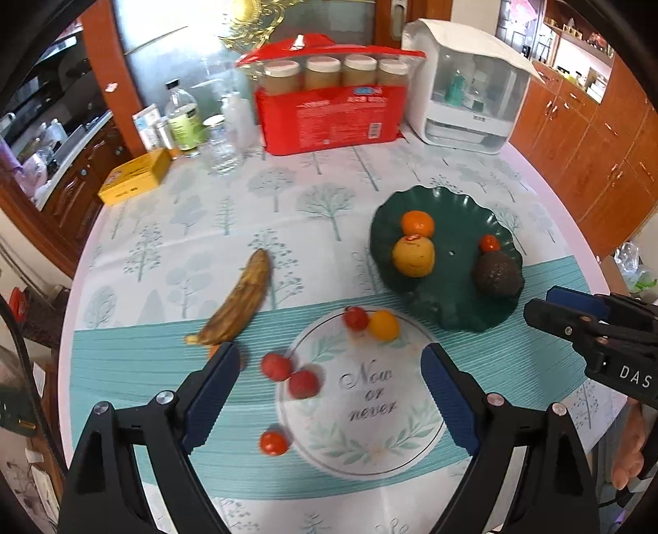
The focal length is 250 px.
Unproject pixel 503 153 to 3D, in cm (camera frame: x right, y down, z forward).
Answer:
(47.0, -33.4, 49.5)

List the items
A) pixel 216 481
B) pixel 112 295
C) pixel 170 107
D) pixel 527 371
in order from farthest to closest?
1. pixel 170 107
2. pixel 112 295
3. pixel 527 371
4. pixel 216 481

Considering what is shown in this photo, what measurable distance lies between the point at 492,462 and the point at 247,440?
263mm

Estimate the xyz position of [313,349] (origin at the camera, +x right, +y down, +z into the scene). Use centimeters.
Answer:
(-1.6, 8.1, 28.1)

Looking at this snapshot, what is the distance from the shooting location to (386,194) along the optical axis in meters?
0.40

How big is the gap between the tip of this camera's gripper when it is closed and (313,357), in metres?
0.16

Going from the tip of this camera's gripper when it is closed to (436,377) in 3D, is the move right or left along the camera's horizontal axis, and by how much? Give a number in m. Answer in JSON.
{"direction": "right", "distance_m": 0.046}

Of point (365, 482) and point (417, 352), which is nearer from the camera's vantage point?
point (365, 482)

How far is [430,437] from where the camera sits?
225 mm

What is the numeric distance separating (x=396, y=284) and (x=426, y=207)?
15.8 cm

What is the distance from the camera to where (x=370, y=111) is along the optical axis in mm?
395

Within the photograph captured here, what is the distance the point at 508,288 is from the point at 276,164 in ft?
1.46

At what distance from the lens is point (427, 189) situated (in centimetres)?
37.2

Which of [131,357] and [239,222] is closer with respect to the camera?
[131,357]

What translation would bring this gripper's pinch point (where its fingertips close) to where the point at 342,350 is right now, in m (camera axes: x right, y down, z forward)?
(0.017, 0.047, 0.149)

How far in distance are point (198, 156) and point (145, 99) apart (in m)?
0.26

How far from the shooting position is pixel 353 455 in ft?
0.72

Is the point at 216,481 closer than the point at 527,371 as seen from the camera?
Yes

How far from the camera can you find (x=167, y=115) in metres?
0.39

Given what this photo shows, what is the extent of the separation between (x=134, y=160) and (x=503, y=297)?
0.80 m

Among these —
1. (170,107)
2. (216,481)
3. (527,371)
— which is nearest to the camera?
(216,481)

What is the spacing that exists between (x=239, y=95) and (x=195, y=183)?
0.681 feet

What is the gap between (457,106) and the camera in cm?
37.7

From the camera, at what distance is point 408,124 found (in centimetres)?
52.5

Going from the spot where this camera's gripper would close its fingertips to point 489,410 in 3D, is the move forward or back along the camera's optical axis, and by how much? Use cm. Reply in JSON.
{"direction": "back", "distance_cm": 6.8}

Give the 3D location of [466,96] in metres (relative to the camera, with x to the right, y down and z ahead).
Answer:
(0.290, -0.380, 0.365)

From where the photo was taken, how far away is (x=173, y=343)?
0.28 meters
